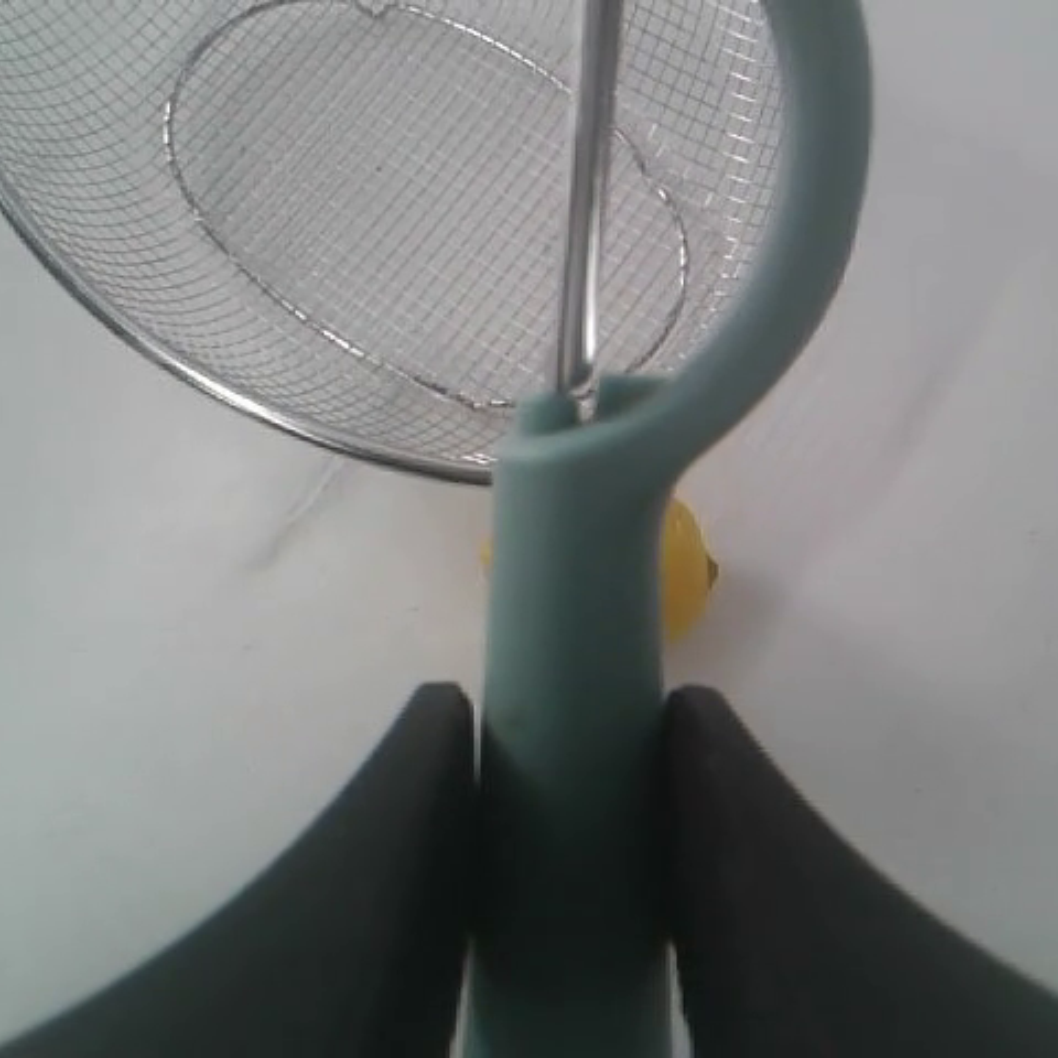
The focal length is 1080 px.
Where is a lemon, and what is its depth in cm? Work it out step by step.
Pixel: (688, 565)
Endpoints: (688, 508), (688, 631)
Apparent span = 631 − 508 = 123 px
Physical span ≈ 3.6 cm
Depth = focal length × physical span ÷ apparent span = 1080 × 3.6 ÷ 123 = 31.6 cm
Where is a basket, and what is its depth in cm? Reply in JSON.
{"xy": [124, 331], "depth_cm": 31.0}
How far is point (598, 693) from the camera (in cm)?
10.3
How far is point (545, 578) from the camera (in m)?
0.10
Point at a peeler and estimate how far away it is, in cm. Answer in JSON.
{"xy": [576, 596], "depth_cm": 10.4}
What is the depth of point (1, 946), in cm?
32.7
